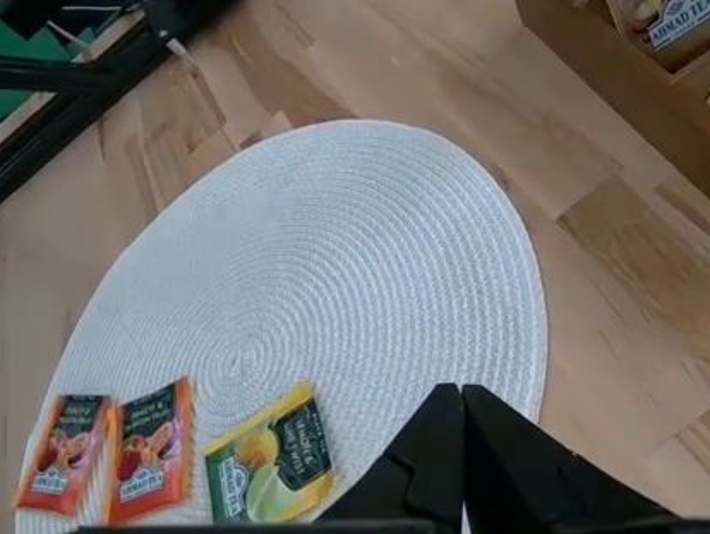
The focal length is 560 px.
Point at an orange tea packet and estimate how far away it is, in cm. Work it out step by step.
Pixel: (151, 428)
Edges: (146, 513), (153, 394)
Apparent size = sqrt((153 - 146)^2 + (513 - 394)^2) = 119 px
Real size ≈ 7.2 cm
Distance = focal length * real size / apparent size = 560 * 7.2 / 119 = 33.9 cm
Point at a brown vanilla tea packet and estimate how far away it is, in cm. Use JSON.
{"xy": [673, 26], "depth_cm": 25.3}
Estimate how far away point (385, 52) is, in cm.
41.1
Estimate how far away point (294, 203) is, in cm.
37.6
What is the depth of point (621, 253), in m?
0.257
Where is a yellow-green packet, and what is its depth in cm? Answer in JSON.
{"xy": [270, 464], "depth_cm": 28.3}
